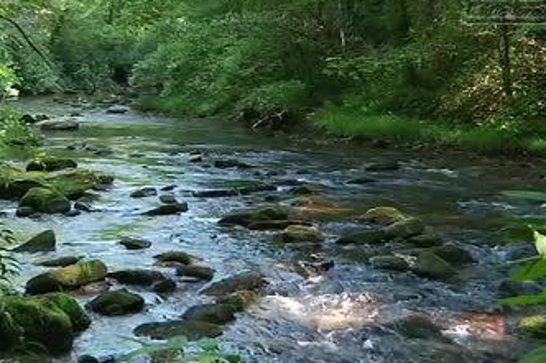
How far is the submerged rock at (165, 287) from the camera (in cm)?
766.2
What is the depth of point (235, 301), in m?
7.250
